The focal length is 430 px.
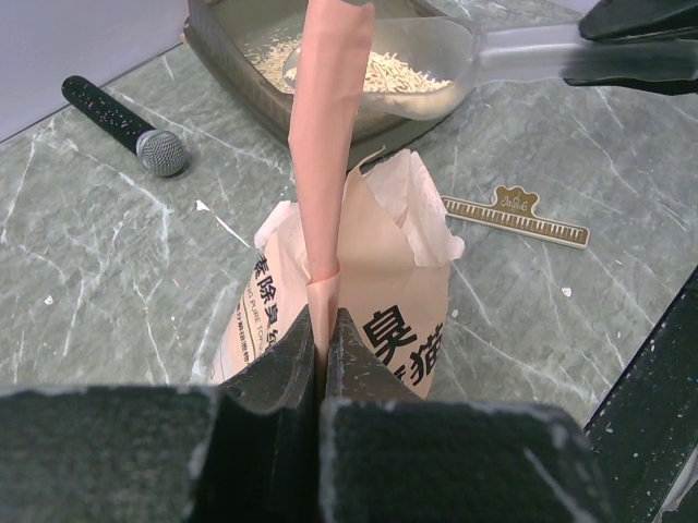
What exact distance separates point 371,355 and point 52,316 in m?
0.434

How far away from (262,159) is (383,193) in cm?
33.1

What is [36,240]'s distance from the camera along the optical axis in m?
0.466

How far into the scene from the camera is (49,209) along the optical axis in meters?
0.488

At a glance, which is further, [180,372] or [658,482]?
[180,372]

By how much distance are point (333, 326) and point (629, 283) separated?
1.248 feet

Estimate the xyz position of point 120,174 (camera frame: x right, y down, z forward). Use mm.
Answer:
(-273, -108, 509)

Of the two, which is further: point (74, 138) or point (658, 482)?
point (74, 138)

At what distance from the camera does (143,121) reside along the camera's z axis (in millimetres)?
506

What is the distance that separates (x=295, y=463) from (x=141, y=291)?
1.348 ft

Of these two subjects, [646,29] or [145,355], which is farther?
[145,355]

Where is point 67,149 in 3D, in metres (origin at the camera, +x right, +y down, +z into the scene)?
(-0.358, -0.146, 0.539)

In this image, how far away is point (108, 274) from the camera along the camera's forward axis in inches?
17.18

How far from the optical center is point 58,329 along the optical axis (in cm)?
40.7

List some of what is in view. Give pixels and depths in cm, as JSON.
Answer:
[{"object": "litter box", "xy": [227, 57], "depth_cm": 47.1}, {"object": "loaded scoop", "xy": [398, 74], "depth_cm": 24.7}]

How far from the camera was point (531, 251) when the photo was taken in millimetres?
417

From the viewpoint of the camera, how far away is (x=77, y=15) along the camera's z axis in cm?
55.3

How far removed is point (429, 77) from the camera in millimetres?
244
